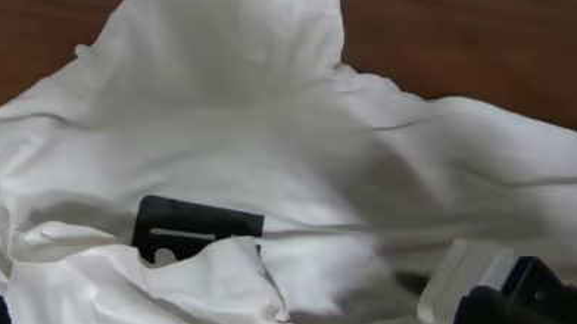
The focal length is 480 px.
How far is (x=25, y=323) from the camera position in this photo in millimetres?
264

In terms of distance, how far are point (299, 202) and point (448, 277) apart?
0.15 meters

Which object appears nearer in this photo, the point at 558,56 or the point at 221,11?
the point at 221,11

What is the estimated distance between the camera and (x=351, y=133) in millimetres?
370

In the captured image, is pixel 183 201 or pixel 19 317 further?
pixel 183 201

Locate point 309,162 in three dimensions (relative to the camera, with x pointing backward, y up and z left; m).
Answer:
(-0.356, 0.000, -0.015)

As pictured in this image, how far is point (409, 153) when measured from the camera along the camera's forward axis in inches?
15.03

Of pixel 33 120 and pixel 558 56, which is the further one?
pixel 558 56

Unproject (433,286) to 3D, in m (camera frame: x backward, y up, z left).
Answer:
(-0.204, -0.050, -0.058)

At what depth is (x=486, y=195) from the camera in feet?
1.28

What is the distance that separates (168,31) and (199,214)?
137mm

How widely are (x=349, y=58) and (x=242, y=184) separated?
144 millimetres

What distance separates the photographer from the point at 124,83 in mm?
322

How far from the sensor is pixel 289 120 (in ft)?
1.17

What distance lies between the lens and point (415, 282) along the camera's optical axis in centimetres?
35.3

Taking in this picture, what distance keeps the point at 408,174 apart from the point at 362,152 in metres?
0.04

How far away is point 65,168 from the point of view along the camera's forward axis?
0.967ft

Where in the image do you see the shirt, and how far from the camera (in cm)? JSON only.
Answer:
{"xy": [231, 87], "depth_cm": 35.0}
